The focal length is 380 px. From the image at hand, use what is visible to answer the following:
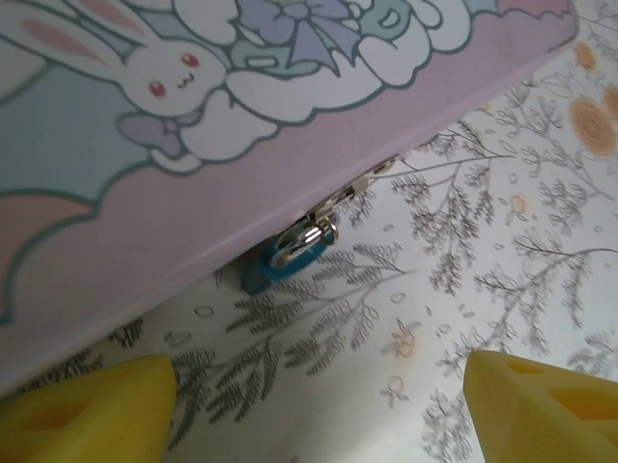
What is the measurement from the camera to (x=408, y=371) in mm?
135

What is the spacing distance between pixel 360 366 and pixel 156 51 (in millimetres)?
112

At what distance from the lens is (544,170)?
196 millimetres

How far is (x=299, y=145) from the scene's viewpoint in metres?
0.06

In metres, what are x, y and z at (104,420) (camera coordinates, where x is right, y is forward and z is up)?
(-0.036, 0.064, -0.032)

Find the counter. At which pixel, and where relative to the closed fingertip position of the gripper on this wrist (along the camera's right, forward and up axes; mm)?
(484, 252), offset (74, 71, 25)

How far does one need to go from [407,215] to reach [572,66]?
179 mm

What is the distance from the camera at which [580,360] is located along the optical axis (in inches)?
6.67

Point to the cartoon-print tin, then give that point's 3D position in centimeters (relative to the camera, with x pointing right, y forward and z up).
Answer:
[241,125], at (-1.0, 5.2, 1.5)

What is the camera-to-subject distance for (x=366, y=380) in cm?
12.8

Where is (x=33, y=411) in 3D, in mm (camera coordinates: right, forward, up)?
(-51, 68, -33)

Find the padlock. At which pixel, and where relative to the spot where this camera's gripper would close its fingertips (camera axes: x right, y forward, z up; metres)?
(282,262), offset (-0.009, 0.002, 0.027)

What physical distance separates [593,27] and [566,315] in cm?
21.5

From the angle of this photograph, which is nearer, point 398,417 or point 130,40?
point 130,40

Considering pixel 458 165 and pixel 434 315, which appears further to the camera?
pixel 458 165

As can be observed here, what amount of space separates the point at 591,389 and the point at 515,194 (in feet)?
0.43

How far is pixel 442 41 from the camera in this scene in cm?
7.4

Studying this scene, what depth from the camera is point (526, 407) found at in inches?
2.64

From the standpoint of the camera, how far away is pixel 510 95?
0.20 metres

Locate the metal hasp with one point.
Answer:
(338, 199)

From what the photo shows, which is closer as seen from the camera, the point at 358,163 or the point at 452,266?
the point at 358,163
